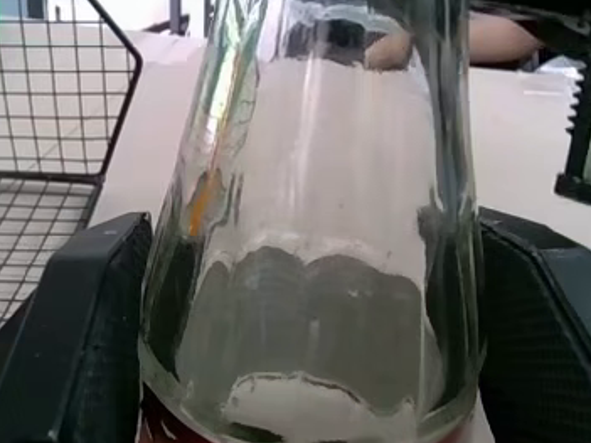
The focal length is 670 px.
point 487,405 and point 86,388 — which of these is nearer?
point 86,388

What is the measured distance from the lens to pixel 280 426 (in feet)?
0.250

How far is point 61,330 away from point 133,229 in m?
0.023

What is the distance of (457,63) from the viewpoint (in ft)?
0.260

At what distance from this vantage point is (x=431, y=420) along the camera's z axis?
7.9 centimetres

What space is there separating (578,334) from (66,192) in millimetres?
290

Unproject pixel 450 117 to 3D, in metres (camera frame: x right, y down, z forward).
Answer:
(0.018, -0.012, 0.078)

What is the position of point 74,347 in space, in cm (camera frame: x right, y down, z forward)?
(-2.2, 1.3, 6.6)

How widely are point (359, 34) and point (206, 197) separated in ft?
0.084

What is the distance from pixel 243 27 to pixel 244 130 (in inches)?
0.48

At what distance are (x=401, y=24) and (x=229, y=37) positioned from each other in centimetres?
2.0

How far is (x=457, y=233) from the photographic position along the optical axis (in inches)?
3.05

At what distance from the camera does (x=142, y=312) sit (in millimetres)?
86

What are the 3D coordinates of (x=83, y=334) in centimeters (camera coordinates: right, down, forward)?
(-2.2, 1.2, 6.8)

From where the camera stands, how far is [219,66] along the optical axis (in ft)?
0.262

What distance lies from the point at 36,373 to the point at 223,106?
0.119 feet

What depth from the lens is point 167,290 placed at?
0.264 ft

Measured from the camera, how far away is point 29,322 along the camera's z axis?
2.74 inches

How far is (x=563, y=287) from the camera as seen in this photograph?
7.6cm
